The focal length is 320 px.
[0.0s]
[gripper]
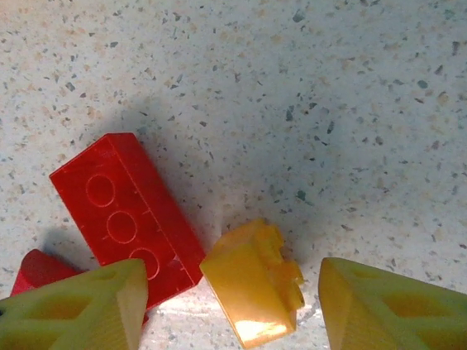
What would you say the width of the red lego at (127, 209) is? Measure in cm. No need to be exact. 4 centimeters
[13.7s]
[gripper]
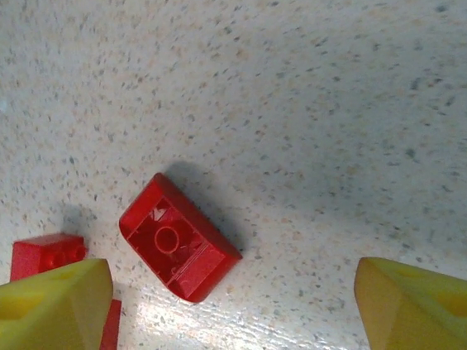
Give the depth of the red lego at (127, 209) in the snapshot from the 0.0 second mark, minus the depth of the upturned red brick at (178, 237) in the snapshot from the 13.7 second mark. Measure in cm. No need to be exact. -3 centimeters
